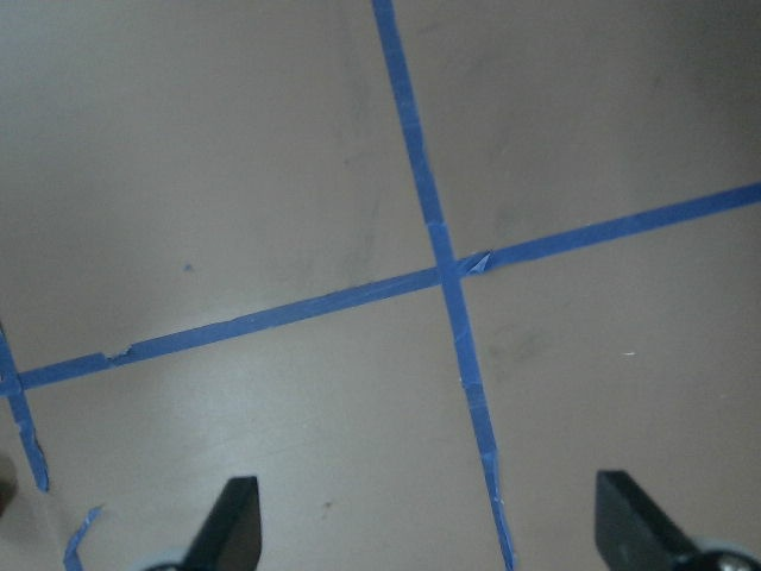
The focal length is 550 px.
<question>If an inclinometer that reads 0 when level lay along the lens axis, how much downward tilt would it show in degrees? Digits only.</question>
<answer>84</answer>
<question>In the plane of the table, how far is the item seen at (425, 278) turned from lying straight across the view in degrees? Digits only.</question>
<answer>14</answer>
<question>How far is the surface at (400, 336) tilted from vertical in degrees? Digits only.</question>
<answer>90</answer>
